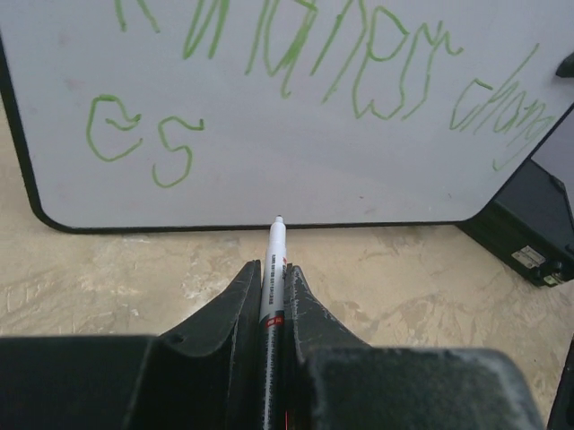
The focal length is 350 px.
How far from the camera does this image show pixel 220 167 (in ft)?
0.743

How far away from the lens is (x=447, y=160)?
0.295m

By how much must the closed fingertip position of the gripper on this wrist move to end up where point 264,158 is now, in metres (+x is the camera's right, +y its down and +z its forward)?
(-0.011, -0.064, 0.084)

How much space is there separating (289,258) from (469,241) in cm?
27.8

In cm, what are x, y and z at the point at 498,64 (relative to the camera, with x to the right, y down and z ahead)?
(14.2, -10.7, 24.0)

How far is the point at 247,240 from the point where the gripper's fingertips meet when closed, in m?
0.156

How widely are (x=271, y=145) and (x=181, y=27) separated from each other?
0.282 feet

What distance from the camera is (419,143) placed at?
26.9cm

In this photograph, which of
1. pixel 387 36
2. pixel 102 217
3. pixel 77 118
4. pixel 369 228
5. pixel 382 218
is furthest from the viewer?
pixel 369 228

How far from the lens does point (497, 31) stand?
0.221m

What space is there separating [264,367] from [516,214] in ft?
1.427

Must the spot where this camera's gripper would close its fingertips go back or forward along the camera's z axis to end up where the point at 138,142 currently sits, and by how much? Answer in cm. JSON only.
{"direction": "forward", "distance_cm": 4.8}

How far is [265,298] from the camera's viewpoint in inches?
4.68

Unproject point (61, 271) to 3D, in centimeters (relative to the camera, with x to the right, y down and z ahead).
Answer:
(-14.9, 3.5, 22.3)

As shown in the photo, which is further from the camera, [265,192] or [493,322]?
[493,322]

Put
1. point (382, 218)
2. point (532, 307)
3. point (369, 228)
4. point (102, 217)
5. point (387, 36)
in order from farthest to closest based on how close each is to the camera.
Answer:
point (532, 307), point (369, 228), point (382, 218), point (102, 217), point (387, 36)

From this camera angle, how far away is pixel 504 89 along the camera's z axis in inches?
10.16

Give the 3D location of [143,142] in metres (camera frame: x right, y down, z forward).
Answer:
(-0.084, -0.043, 0.197)

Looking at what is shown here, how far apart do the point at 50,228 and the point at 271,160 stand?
0.513ft

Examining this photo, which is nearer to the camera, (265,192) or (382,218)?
(265,192)

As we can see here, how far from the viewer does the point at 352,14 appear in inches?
7.25

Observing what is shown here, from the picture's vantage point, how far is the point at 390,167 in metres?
0.277

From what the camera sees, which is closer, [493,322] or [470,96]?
[470,96]

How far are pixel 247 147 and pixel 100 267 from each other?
0.129 m

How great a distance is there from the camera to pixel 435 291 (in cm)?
37.3

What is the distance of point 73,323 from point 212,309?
16.9 centimetres

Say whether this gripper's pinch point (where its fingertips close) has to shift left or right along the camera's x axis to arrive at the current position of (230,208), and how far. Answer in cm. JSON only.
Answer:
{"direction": "left", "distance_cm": 3.7}
